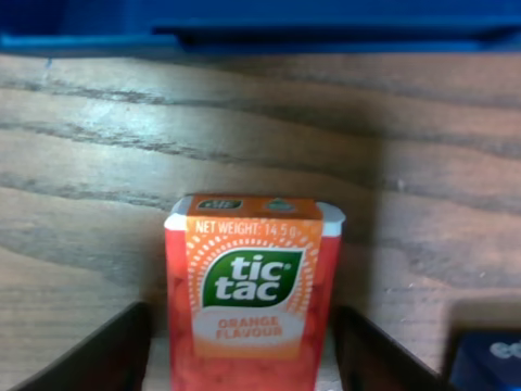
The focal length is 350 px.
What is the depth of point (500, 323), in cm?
10.2
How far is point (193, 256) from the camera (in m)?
0.078
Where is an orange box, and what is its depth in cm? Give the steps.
Position in the image: (254, 244)
Endpoints: (168, 293), (330, 293)
Size in pixels = 330 - 168 = 162 px
Real size ≈ 3.7 cm
Depth = focal length · real size / size in pixels = 350 · 3.7 / 162 = 8.0 cm
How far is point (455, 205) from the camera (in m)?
0.092
